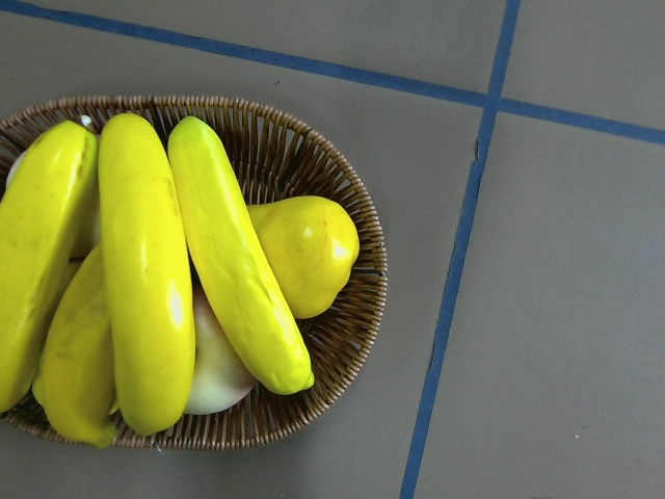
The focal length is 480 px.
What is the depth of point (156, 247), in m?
0.238
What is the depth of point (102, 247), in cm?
23.9
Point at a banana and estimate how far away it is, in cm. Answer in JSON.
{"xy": [239, 281], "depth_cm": 25.2}
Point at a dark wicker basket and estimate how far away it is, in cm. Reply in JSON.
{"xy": [283, 158], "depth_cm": 34.1}
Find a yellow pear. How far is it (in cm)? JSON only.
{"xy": [308, 234], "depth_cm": 28.0}
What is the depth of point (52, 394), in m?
0.256
